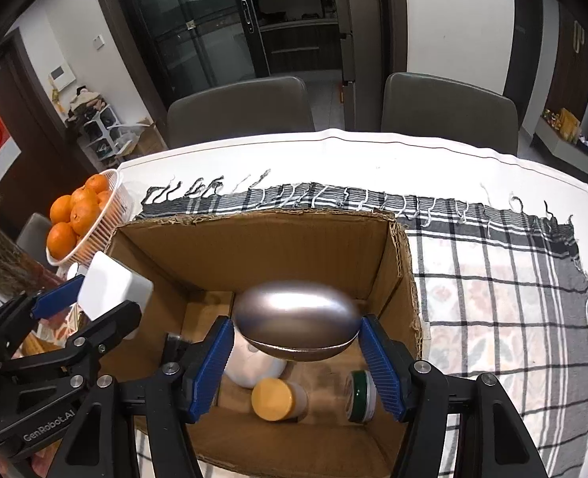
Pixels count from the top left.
Do you think the blurred metallic oval case located at (296, 320) or the surface at (100, 188) is closer to the camera? Answer in a sentence.
That's the blurred metallic oval case located at (296, 320).
which is deeper the yellow-lidded jar located at (278, 400) or the checked cloth located at (490, 301)
Answer in a sentence.
The checked cloth is more distant.
Which is nearest the camera out of the surface at (336, 295) and the surface at (355, 383)? Answer in a sentence.
That's the surface at (336, 295).
How far from the camera would you say the green tin located at (361, 396) is? (in millimeters) Answer in a sentence.
It's about 159 millimetres away.
Please identify which of the surface at (213, 329) and the surface at (303, 394) is nearest the camera. Tell me briefly.
the surface at (213, 329)
For this photo, is the surface at (291, 136) or the open cardboard box located at (252, 237) closer to the camera? Reply in plain English.
The open cardboard box located at (252, 237), by the look of it.
Tell me how far into the scene the surface at (308, 185) sits, measured from the camera. (in millimeters) Tell me briefly.
About 376 millimetres.
